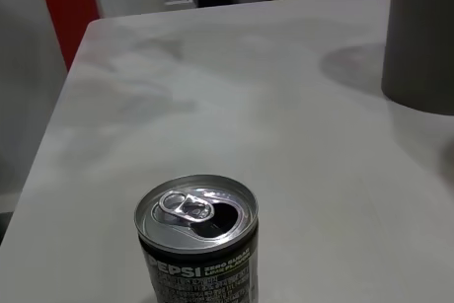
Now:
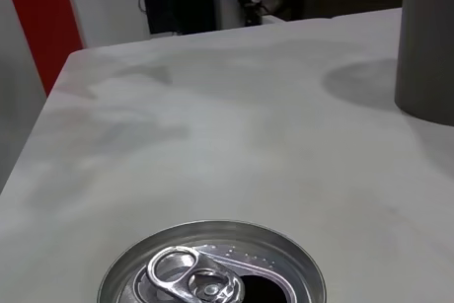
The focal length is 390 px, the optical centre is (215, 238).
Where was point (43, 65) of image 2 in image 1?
[62, 31]
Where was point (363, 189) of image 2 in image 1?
[336, 162]
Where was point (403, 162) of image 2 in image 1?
[374, 142]
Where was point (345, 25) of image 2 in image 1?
[353, 5]
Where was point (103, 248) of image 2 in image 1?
[123, 199]
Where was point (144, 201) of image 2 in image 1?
[157, 165]
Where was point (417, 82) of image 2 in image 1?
[398, 71]
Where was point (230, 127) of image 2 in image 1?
[233, 104]
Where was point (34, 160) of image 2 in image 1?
[63, 125]
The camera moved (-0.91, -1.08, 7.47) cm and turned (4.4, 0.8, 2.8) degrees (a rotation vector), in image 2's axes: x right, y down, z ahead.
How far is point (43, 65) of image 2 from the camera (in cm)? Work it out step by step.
In image 1: (62, 31)
Lens distortion: small
Without the rotation = (62, 31) rotated by (-4.4, -0.8, -2.8) degrees = (52, 74)
Disparity in x = 52 - 43 = 9 px, too small to triangulate
Depth by eye ≈ 98.2 cm
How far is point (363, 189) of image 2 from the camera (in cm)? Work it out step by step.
In image 1: (336, 162)
Lens distortion: small
Without the rotation = (336, 162) rotated by (-4.4, -0.8, -2.8) degrees = (326, 187)
Disparity in x = 326 - 363 = -37 px
Pixels from centre = 326 - 215 = 111 px
Depth = (focal length * move right - pixels from centre * move ahead) / disparity = (390 * (-0.91) - 111 * 7.47) / (-37) = (-354.9 - 829.17) / (-37) = -1184.07 / (-37) = 32.0 cm
